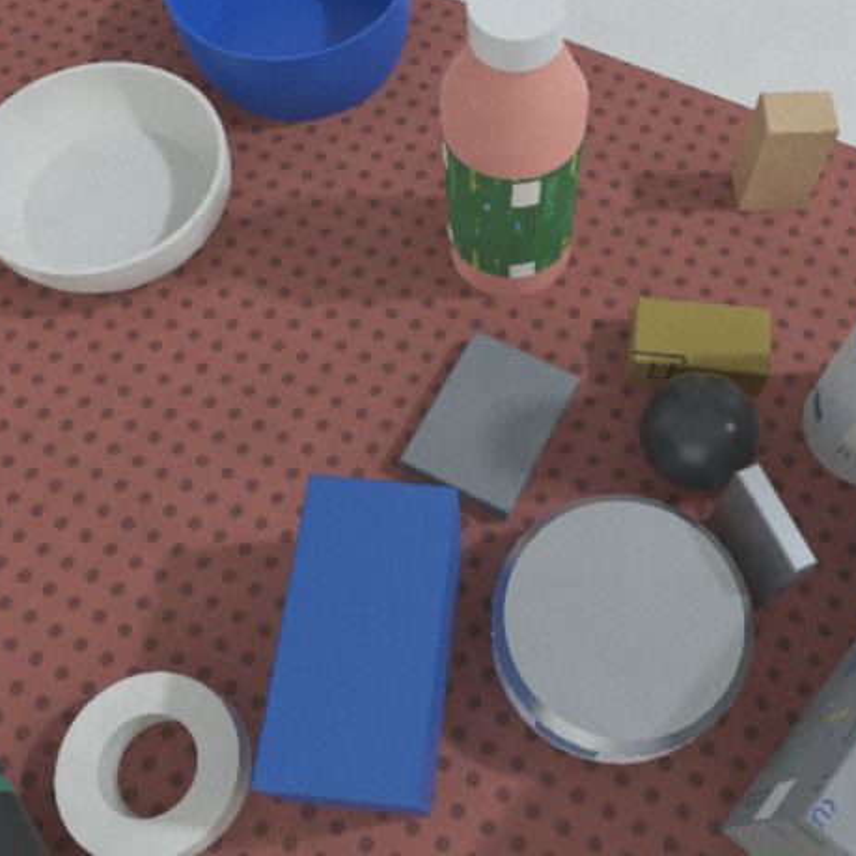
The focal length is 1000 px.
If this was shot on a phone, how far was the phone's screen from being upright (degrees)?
67
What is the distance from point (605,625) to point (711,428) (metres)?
0.076
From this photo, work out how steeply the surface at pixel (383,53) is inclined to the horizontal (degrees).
83
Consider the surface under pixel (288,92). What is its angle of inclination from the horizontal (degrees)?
84
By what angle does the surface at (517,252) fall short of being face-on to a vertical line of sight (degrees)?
90
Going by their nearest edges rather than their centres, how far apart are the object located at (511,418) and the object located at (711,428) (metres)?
0.029
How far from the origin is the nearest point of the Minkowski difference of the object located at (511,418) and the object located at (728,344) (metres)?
0.019
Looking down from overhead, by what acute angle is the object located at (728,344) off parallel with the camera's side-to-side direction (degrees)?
8
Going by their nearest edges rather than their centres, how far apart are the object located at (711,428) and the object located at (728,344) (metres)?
0.006
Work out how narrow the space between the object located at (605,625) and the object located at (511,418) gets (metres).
0.013
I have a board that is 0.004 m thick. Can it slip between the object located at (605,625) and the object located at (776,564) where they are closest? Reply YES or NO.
YES
